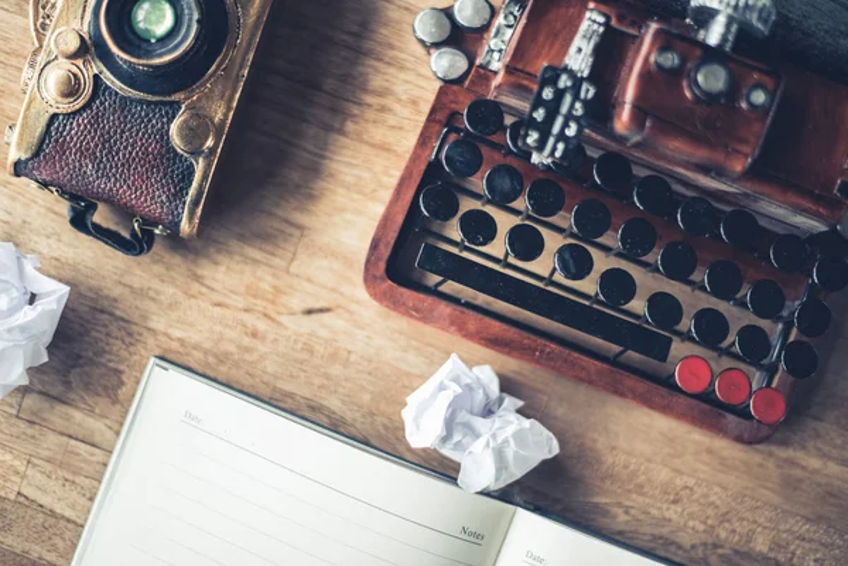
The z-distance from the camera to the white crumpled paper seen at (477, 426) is 44 cm.
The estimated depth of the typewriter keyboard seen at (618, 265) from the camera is 45 cm.
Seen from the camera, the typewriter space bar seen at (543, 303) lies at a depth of 43 cm.
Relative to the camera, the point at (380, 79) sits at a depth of 45 cm.
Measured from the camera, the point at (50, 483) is 45 cm away.
